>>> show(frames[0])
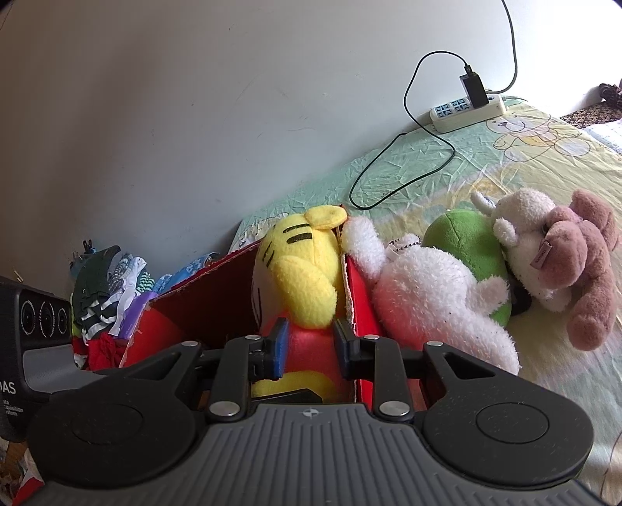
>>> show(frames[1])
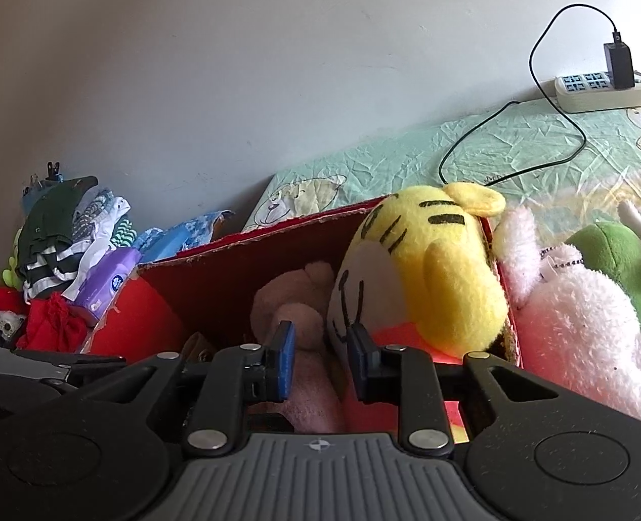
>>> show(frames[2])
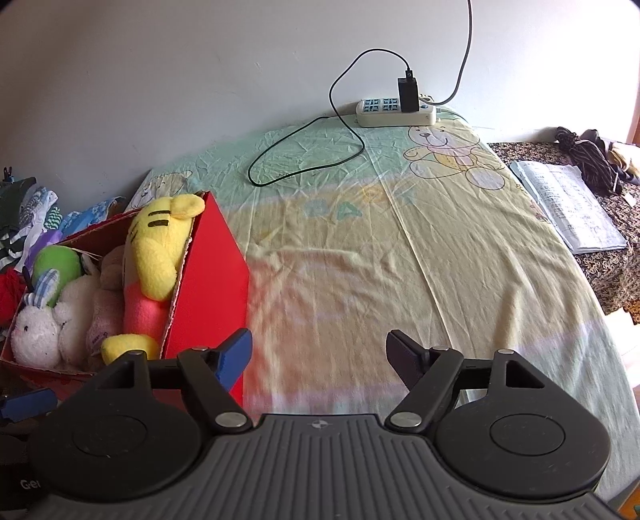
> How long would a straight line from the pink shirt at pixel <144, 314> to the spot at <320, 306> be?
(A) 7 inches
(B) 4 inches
(A) 7 inches
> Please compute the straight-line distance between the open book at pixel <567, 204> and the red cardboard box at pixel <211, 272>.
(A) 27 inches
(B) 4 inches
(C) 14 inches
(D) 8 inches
(A) 27 inches
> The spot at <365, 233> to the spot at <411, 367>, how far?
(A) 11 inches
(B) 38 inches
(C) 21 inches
(A) 11 inches
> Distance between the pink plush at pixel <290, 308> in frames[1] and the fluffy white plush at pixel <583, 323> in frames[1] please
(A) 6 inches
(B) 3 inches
(A) 6 inches
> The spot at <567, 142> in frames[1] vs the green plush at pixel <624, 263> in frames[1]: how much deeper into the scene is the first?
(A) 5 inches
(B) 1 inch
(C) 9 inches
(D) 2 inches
(C) 9 inches
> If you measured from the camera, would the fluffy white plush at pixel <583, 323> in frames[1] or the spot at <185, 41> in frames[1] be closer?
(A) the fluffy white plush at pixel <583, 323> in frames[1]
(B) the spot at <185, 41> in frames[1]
(A) the fluffy white plush at pixel <583, 323> in frames[1]
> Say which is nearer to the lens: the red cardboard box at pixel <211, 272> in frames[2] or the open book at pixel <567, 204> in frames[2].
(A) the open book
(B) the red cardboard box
(B) the red cardboard box
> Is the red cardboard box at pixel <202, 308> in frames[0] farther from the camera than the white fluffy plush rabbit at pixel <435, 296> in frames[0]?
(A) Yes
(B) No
(A) Yes
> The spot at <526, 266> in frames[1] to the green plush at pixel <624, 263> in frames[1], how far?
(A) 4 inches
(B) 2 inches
(A) 4 inches
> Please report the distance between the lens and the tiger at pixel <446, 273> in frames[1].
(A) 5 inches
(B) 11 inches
(A) 5 inches
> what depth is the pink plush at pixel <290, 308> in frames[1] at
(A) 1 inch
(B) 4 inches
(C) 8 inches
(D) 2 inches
(C) 8 inches
